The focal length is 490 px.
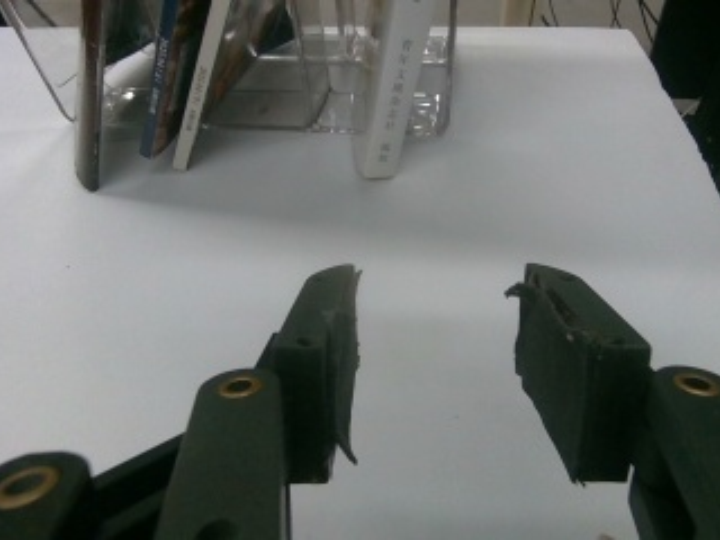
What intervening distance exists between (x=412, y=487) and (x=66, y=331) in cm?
14.9

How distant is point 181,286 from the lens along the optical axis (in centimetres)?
21.4

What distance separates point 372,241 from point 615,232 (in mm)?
111

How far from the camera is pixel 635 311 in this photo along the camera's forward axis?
0.185 meters

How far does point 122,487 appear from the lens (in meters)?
0.064

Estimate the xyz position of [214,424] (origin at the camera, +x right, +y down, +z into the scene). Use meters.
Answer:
(-0.018, 0.019, 0.063)

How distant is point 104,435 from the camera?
169 millimetres

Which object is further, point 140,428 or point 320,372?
point 140,428

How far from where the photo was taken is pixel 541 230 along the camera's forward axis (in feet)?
0.723

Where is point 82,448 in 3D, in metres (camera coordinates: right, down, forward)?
(-0.091, 0.059, 0.166)

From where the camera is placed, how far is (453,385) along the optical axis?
0.170m

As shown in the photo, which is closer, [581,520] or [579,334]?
[579,334]

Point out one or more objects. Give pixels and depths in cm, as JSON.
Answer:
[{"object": "rack", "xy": [313, 77], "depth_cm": 29.8}]

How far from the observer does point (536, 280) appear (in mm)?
92

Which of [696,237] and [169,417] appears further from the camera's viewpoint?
[696,237]

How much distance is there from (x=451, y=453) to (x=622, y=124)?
0.744 ft

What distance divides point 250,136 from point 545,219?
177 millimetres

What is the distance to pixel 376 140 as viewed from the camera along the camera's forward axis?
0.236 metres
